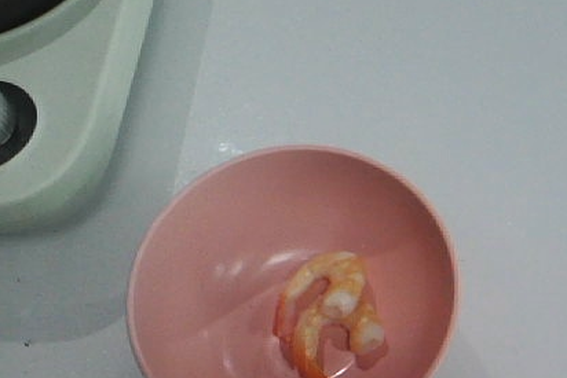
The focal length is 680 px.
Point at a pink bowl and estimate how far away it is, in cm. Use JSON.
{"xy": [218, 257], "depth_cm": 31.8}
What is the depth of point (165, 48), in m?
0.41
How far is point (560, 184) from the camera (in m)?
0.37
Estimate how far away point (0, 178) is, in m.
0.30
